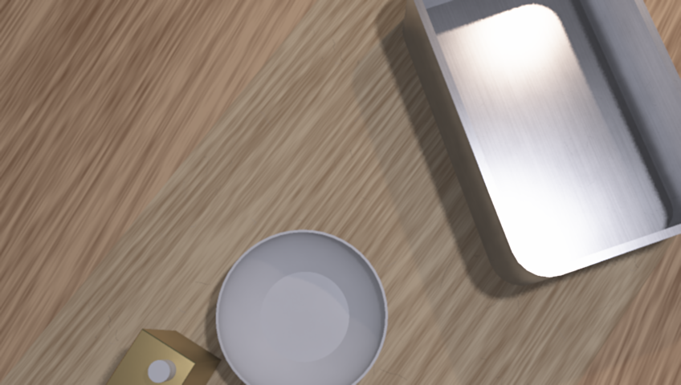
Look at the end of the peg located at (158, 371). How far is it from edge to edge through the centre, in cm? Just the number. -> 1.1
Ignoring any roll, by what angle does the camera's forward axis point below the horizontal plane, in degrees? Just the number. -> 78
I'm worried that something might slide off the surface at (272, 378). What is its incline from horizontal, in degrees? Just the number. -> 44
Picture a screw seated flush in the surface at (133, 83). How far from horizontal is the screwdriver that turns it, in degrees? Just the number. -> 90
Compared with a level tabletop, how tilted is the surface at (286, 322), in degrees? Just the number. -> 0
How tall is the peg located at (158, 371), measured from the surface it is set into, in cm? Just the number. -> 1.3
